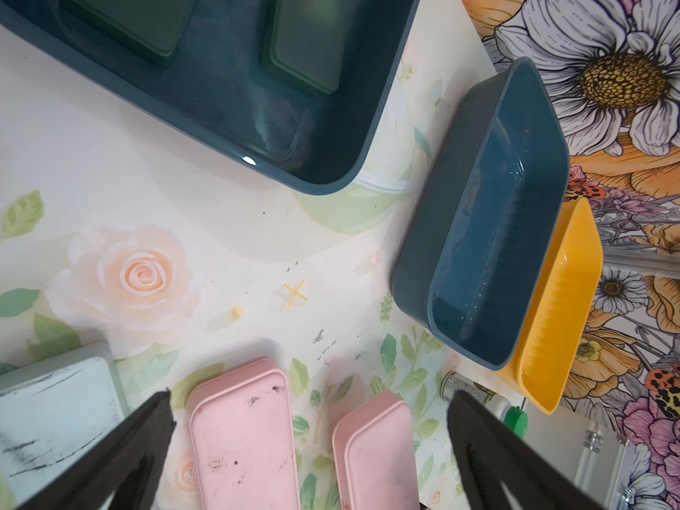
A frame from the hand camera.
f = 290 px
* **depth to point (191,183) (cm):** 21.7
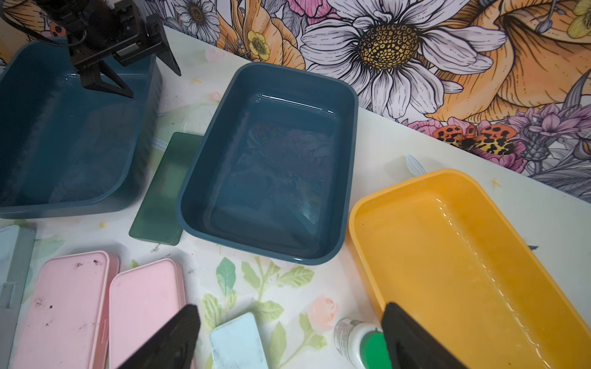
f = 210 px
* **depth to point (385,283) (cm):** 33.3
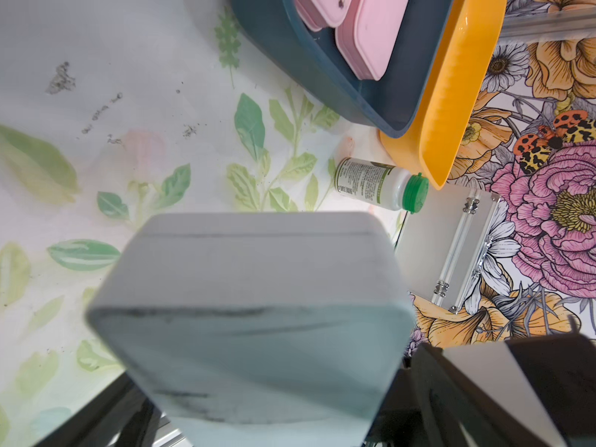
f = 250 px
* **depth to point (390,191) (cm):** 28.8
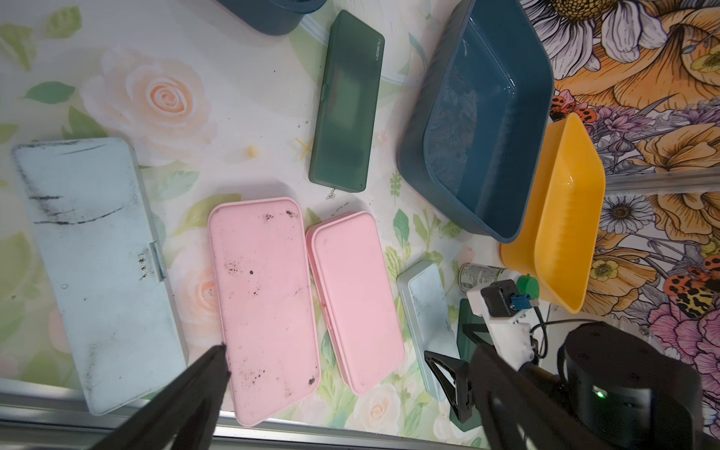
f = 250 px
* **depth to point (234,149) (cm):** 25.6
